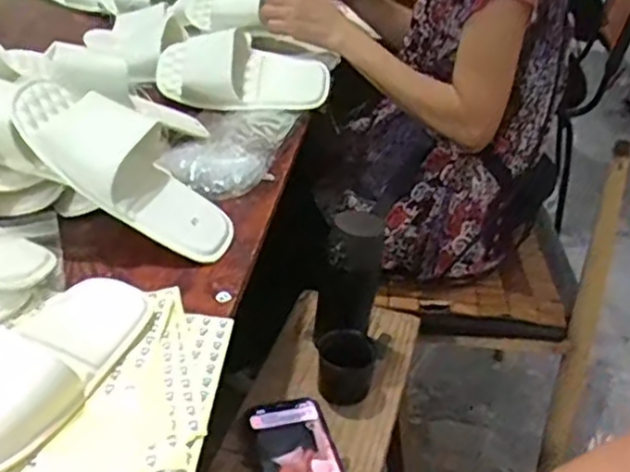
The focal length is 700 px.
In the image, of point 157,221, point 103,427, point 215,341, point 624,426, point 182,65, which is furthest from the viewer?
point 624,426

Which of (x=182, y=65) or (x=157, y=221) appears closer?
(x=157, y=221)

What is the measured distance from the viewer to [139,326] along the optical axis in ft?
1.84

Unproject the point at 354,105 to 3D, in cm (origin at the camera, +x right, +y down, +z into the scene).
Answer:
(7.3, -24.2, 129.9)

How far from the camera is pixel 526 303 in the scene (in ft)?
3.36

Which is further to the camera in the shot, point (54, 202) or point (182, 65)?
point (182, 65)

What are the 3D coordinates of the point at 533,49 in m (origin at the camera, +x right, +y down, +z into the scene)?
(0.299, -0.256, 0.951)

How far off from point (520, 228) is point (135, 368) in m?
0.79

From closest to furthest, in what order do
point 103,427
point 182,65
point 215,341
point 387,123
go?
point 103,427
point 215,341
point 182,65
point 387,123

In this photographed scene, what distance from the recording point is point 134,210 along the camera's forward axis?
0.65 meters

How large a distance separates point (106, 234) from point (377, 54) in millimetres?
485

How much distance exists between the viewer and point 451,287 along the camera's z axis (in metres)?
1.02

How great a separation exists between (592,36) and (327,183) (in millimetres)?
1611

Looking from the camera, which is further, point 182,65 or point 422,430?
point 422,430

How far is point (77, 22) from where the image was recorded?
1.30m

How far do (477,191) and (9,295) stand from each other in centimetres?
67.4

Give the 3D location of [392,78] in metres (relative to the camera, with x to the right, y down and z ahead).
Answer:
(0.107, -0.219, 0.966)

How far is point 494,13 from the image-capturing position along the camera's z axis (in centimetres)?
84.6

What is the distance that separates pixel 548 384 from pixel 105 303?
1.26 metres

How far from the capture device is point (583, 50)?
7.714 feet

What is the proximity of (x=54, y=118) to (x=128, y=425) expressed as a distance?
1.019ft

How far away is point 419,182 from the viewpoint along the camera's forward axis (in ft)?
3.31

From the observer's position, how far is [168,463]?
1.500 ft
